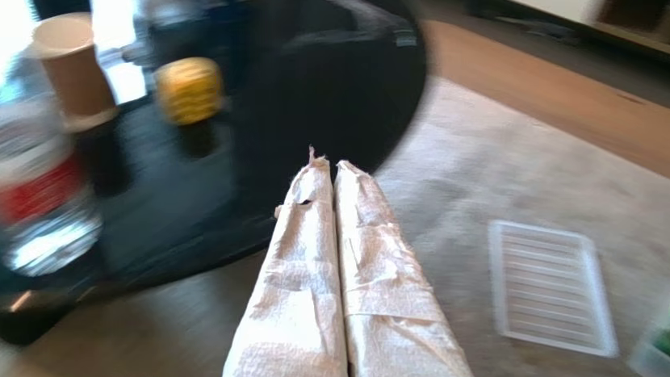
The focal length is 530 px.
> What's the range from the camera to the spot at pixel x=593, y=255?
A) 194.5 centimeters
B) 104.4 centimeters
B) 104.4 centimeters
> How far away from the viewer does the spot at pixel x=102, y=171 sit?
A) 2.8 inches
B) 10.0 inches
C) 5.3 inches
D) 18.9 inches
D) 18.9 inches
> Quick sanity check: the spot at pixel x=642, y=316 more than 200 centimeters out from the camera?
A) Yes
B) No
B) No
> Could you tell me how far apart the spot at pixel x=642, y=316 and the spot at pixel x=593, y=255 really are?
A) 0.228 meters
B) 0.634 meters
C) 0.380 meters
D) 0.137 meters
D) 0.137 meters
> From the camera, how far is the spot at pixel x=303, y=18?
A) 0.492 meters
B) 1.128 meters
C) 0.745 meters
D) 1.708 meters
C) 0.745 meters
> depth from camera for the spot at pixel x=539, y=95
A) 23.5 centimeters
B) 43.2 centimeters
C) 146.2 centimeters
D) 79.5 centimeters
C) 146.2 centimeters
